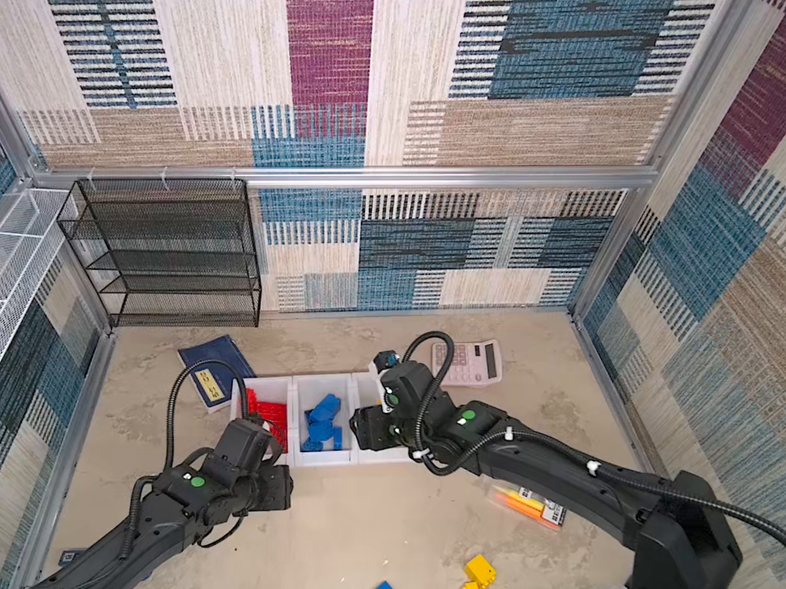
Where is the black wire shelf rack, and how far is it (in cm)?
(158, 251), 111.4 cm
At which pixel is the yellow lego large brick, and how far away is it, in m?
(483, 573), 0.815 m
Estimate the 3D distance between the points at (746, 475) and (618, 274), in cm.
50.1
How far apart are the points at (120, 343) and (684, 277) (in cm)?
119.2
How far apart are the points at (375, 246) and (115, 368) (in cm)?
65.8
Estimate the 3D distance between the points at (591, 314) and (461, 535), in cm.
68.8
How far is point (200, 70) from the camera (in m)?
0.816
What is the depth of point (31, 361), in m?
0.964
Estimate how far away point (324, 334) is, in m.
1.198
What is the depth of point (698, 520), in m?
0.479
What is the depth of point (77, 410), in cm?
111.9
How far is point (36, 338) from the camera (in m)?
0.978
